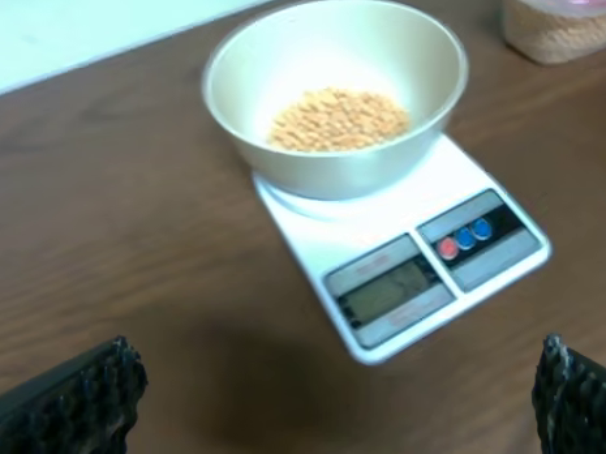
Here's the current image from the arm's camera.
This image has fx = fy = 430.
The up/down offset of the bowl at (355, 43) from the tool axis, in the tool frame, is 50 mm up.
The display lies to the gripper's right.
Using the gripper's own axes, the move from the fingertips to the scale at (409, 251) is 45 mm right, 69 mm down and 171 mm forward.
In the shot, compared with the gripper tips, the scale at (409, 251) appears higher.
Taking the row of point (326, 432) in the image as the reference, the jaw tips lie above it.
